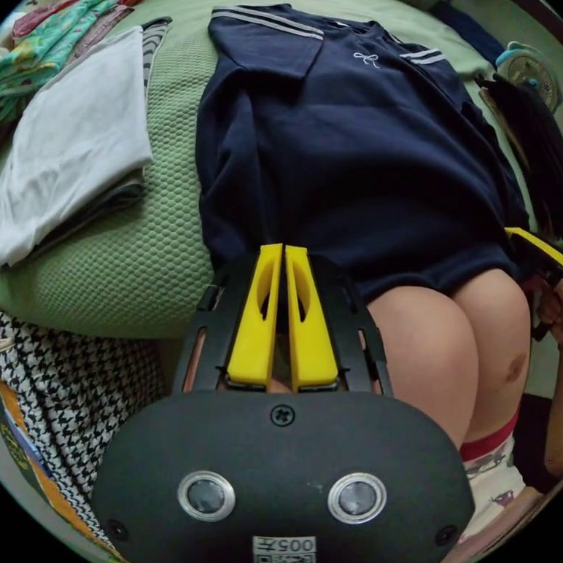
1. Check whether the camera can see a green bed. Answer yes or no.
yes
